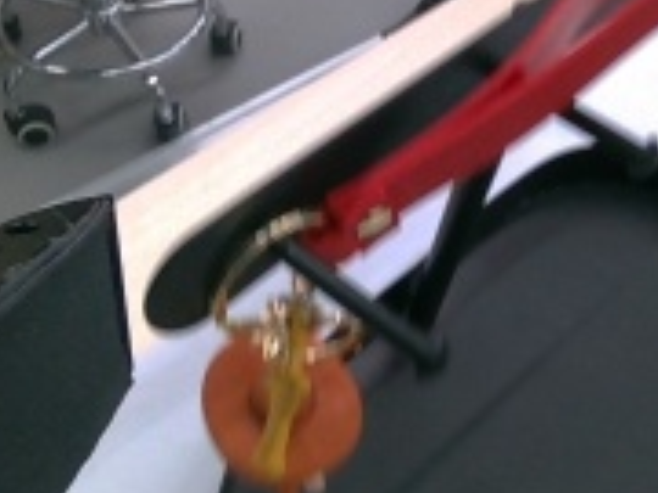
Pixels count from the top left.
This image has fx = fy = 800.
which nearer the point at (440,250) or the point at (67,34): the point at (440,250)
depth of the point at (546,315): 345 mm
less depth (the point at (133,20) vs the point at (400,447)): the point at (400,447)
